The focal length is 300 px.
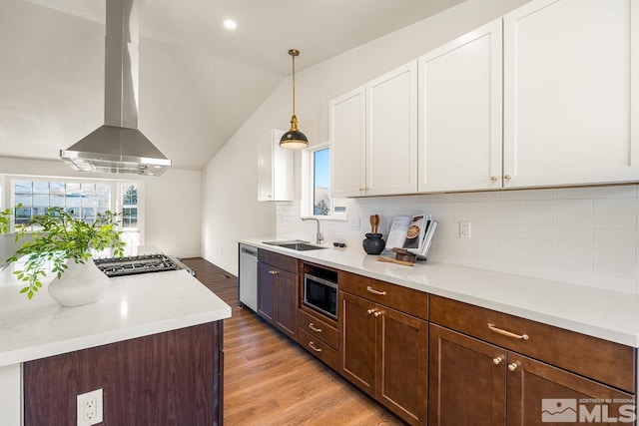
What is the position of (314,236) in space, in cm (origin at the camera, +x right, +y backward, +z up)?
(-7, -354, -29)

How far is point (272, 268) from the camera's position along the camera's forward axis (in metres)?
3.05

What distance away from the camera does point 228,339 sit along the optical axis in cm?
291

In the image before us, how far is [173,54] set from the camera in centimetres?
358

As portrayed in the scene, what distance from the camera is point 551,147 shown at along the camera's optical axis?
1355 millimetres

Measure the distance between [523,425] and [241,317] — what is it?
9.63ft

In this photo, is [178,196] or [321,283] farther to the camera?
[178,196]

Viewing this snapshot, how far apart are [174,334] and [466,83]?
1926mm

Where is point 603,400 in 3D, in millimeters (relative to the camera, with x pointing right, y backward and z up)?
(960, -999, -634)

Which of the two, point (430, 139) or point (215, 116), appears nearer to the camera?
point (430, 139)

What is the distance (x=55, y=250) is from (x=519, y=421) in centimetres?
195

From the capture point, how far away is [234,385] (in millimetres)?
2172

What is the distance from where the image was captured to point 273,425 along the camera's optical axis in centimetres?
177

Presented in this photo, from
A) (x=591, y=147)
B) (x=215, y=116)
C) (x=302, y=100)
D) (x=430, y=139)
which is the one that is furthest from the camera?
(x=215, y=116)

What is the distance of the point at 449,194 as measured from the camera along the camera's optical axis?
2.07 metres

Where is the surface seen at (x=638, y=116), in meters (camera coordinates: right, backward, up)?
(1.22, -1.13, 0.37)

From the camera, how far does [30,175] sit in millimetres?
5664

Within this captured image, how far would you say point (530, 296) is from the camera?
4.32ft

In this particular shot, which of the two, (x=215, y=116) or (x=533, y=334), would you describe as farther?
(x=215, y=116)

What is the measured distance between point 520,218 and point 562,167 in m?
0.49

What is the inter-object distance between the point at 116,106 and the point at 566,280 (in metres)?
3.40

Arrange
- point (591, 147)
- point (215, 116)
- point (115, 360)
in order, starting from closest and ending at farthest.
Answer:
point (115, 360)
point (591, 147)
point (215, 116)

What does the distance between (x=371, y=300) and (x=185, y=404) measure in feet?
3.70
